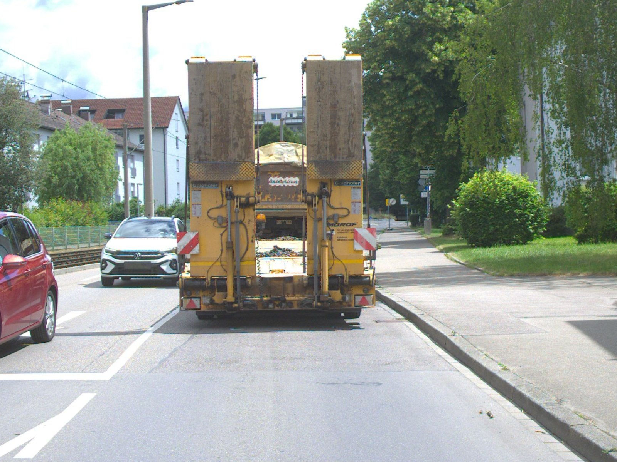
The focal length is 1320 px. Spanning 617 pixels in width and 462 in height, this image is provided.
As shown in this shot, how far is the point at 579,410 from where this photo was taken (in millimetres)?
10077

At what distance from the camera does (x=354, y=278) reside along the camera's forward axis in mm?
16482

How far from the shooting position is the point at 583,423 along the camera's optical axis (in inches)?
368

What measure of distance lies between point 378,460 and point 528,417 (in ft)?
7.87

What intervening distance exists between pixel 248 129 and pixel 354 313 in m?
2.66

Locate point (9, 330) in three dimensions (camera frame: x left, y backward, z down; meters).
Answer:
(3.04, -13.40, 1.01)

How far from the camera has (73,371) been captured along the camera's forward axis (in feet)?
43.6

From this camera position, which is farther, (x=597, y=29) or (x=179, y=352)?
(x=597, y=29)

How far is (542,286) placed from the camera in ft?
83.9

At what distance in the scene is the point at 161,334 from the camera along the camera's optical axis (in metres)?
17.1

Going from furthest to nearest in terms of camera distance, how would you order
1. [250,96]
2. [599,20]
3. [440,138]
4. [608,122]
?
[440,138] > [608,122] > [599,20] > [250,96]

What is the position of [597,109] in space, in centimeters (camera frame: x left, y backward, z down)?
(-638, -2918, -267)

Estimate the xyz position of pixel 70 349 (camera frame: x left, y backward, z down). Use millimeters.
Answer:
(2784, -15450, 1385)

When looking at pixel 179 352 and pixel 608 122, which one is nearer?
pixel 179 352

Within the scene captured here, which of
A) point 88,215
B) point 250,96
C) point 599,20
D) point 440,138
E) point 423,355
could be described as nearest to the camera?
point 423,355

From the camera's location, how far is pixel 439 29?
62977 millimetres

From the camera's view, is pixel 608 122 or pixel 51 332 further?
pixel 608 122

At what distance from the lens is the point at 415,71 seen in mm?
63645

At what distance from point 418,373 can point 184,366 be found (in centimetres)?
250

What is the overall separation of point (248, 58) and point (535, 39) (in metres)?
13.1

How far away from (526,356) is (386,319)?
20.9 ft

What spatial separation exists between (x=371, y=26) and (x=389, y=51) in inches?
57.4

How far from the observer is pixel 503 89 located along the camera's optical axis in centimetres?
3120
